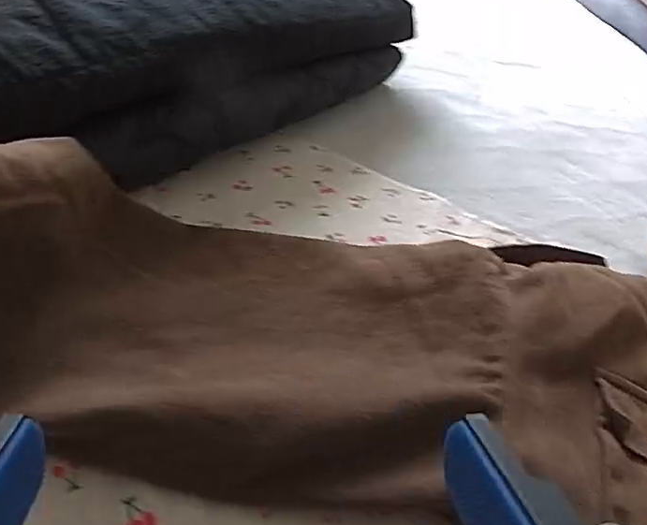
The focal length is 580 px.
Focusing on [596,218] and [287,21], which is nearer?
[287,21]

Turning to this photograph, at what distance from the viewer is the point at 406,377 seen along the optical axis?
288 mm

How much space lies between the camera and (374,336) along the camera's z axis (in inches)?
12.49

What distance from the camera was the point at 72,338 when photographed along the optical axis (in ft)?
0.814

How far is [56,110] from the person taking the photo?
0.293m

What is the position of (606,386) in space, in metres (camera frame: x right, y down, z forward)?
(0.185, 0.077, 0.336)

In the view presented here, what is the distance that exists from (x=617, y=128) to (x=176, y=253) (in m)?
0.724

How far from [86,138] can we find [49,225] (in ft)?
0.318

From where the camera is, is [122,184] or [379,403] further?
[122,184]

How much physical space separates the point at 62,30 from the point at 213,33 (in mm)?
108

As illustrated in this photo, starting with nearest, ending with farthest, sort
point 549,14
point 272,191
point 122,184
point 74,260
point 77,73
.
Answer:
point 74,260 < point 77,73 < point 122,184 < point 272,191 < point 549,14

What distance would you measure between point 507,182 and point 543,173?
0.070 m

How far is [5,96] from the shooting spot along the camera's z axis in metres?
0.267

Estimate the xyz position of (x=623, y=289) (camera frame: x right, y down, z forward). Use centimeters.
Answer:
(22.5, 1.9, 39.1)

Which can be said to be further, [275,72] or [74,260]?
[275,72]

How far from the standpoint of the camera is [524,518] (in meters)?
0.083

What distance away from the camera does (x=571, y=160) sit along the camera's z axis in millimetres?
632

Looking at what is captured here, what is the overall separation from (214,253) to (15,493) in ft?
0.819

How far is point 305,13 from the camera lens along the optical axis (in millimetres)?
457

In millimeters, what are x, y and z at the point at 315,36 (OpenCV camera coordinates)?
(-3, -192, 467)

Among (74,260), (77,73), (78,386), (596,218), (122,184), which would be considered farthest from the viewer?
(596,218)

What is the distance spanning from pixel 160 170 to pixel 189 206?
32mm

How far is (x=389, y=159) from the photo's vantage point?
510 millimetres
